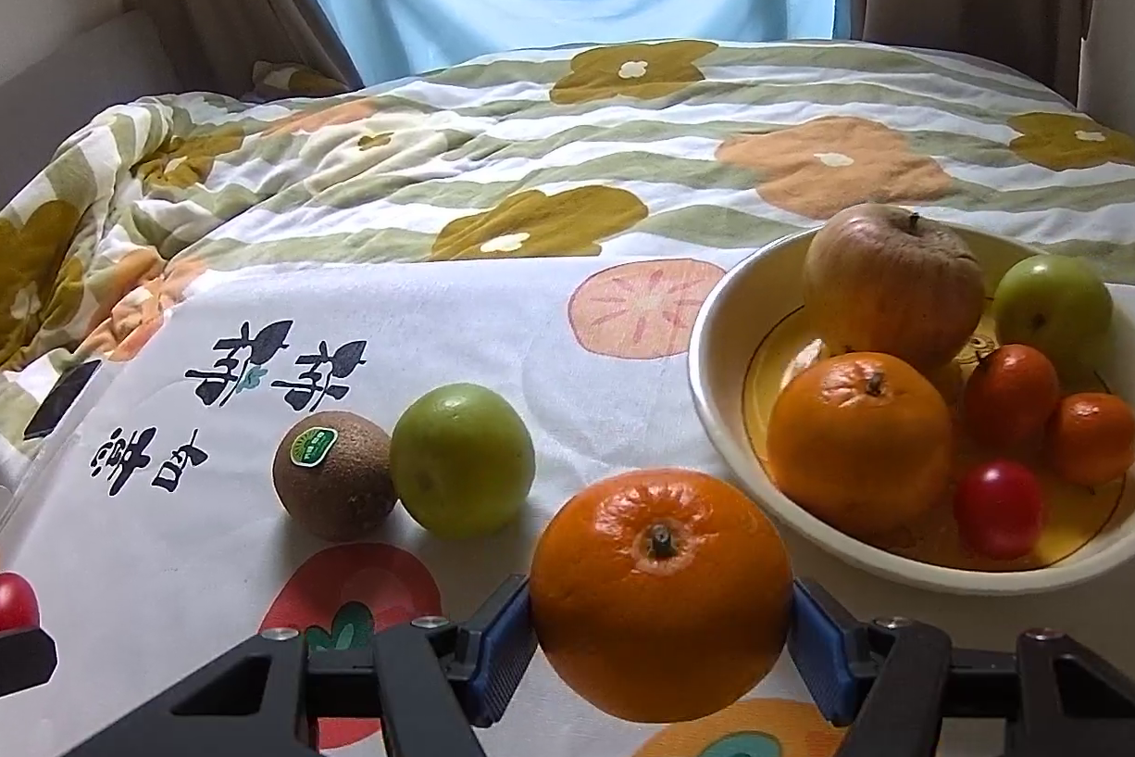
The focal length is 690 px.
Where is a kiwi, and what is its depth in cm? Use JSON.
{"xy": [330, 464], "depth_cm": 23.1}
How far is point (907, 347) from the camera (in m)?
0.239
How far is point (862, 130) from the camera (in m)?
0.860
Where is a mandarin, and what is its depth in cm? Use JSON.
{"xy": [659, 577], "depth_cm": 11.8}
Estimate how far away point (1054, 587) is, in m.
0.171
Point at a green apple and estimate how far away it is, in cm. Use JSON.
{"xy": [459, 447], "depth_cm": 22.0}
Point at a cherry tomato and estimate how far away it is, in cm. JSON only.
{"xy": [999, 498], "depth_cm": 20.1}
